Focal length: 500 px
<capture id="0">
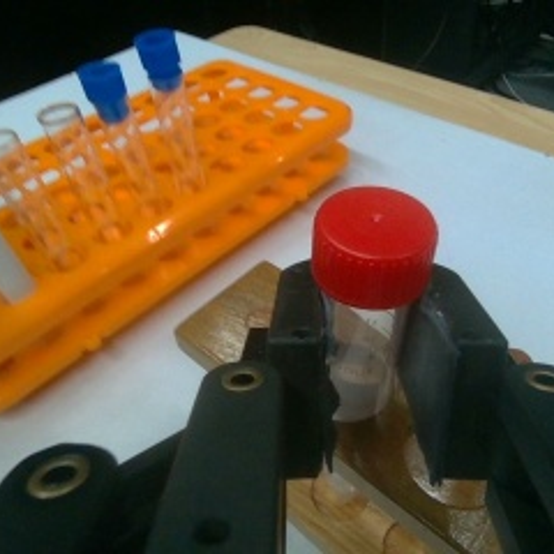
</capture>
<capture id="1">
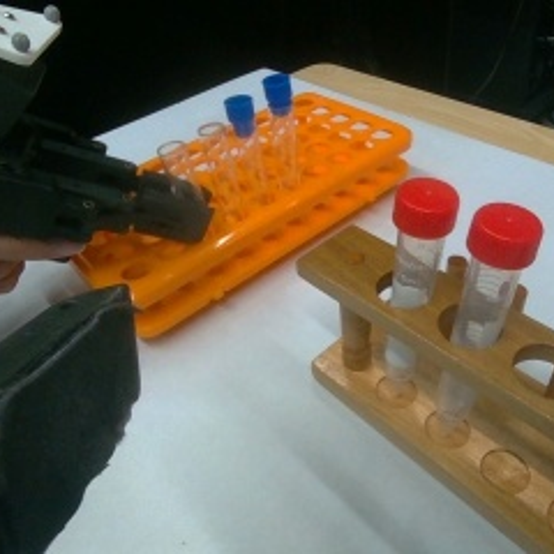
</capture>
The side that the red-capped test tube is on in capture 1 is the right.
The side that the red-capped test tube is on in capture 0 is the right.
